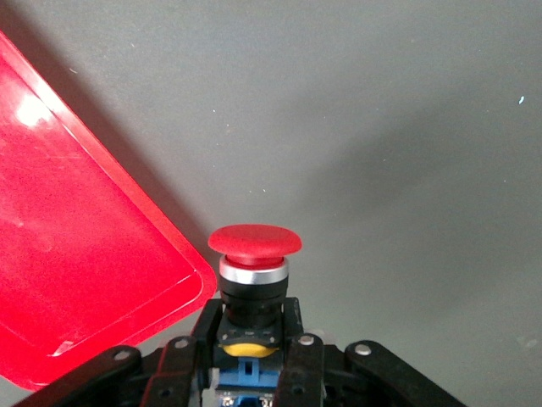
Of the red tray and the red-cap button, the one with the larger depth is the red tray.
Based on the photo, the length of the red-cap button is estimated at thirty-seven millimetres.
